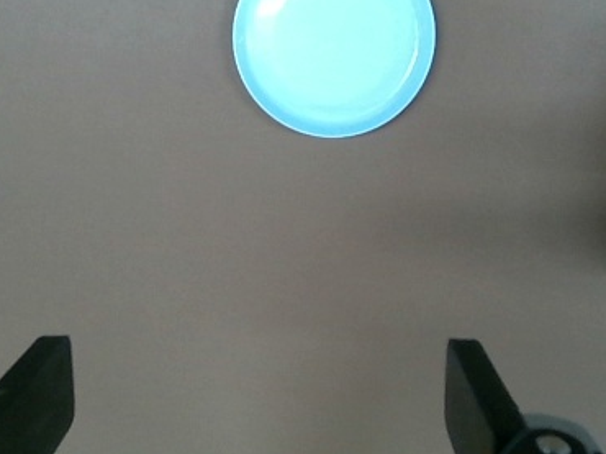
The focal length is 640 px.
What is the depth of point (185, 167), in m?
0.629
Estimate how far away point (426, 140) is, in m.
0.610
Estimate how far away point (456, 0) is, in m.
0.590
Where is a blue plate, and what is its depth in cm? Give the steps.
Position in the image: (334, 20)
Edge pixels: (233, 35), (434, 35)
Size in pixels = 434 − 233 = 201 px
Real size ≈ 18.6 cm
Distance = focal length × real size ÷ size in pixels = 640 × 18.6 ÷ 201 = 59.2 cm
